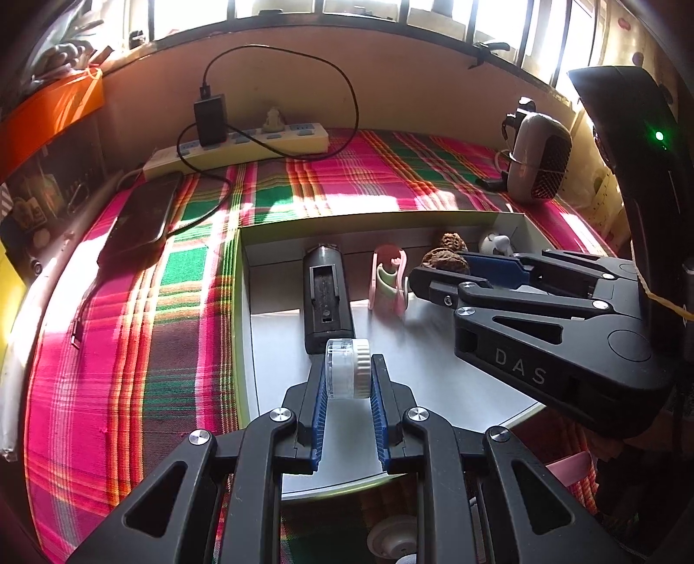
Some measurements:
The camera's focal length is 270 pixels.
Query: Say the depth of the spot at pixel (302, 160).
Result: Close to 29.9cm.
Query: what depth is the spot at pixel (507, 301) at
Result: Roughly 9.1cm.
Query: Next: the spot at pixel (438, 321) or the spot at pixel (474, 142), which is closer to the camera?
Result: That's the spot at pixel (438, 321).
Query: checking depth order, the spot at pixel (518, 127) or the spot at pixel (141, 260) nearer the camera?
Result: That's the spot at pixel (141, 260).
